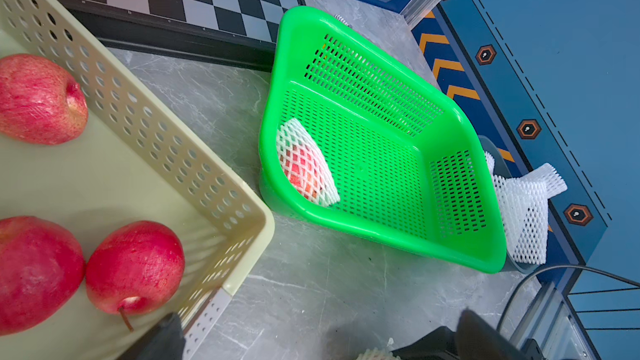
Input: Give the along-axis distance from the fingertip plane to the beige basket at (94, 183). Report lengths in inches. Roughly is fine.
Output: 6 in.
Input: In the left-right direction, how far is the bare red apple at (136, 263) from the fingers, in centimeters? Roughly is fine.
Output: 12 cm to the left.
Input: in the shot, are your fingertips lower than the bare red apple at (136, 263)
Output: Yes.
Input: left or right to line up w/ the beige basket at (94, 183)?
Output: Left.
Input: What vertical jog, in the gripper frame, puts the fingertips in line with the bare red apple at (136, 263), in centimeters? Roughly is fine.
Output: 5 cm down.
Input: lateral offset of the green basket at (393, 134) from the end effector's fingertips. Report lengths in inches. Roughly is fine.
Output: 5 in to the right.
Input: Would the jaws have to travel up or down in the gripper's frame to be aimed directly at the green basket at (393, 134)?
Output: Down.
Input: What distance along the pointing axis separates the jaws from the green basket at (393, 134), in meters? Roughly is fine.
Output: 0.42 m.
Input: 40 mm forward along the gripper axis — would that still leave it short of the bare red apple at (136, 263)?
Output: Yes.
